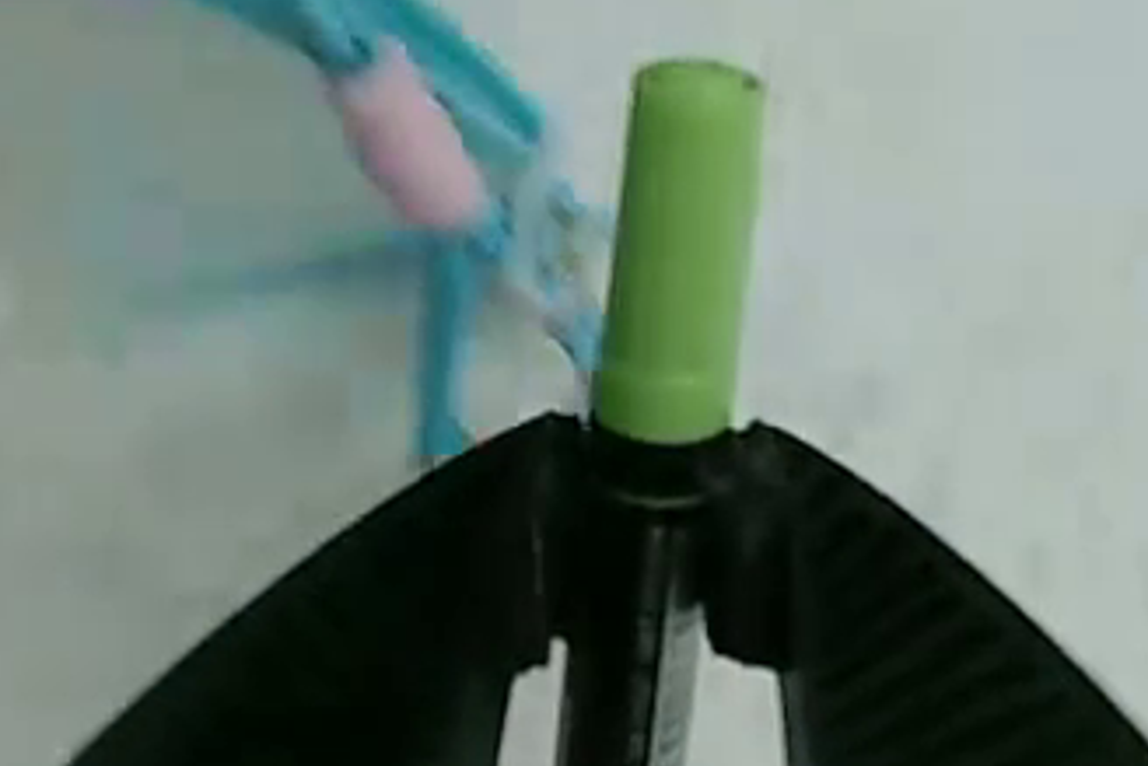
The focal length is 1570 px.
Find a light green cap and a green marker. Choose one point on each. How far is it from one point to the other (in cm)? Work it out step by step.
Light green cap: at (666, 372), depth ~ 12.8 cm
Green marker: at (659, 442), depth ~ 13.0 cm
Gap across the image ~ 0.6 cm
Depth gap = 13.0 - 12.8 = 0.2 cm
Total distance = sqrt(gap across the image**2 + depth gap**2) = sqrt(0.6**2 + 0.2**2) = 0.6 cm
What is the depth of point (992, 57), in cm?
38.4
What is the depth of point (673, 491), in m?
0.129
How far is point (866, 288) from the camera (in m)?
0.359
